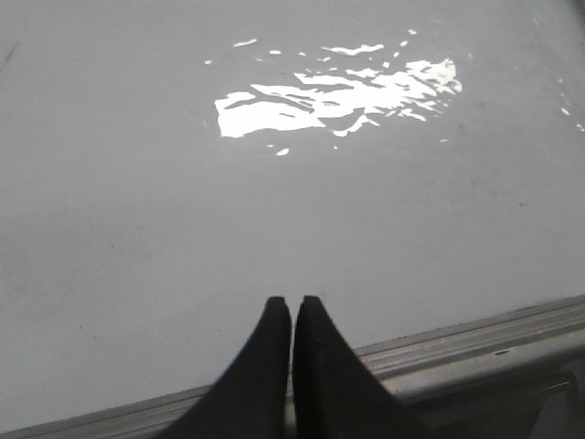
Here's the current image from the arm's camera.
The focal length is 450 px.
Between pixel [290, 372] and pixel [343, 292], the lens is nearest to pixel [290, 372].
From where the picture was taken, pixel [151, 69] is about 0.179 meters away.
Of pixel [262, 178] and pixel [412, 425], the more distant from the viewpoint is pixel [262, 178].
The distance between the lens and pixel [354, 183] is 0.179 meters.
